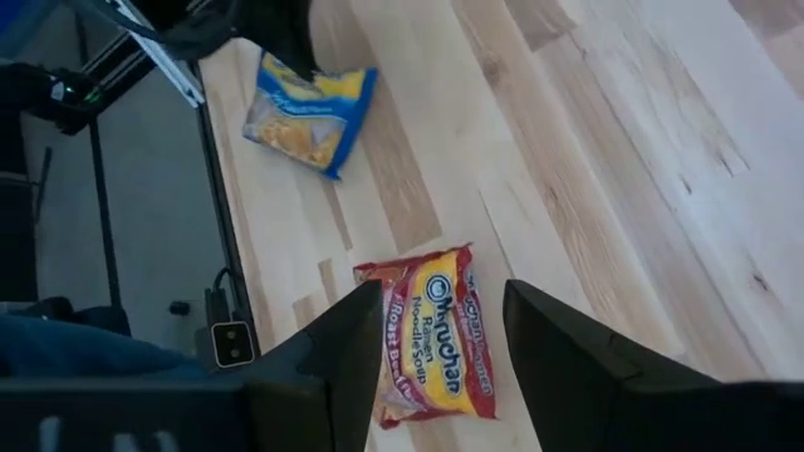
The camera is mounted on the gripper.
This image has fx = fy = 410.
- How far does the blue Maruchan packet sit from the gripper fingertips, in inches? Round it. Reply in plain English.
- I estimate 14 inches.
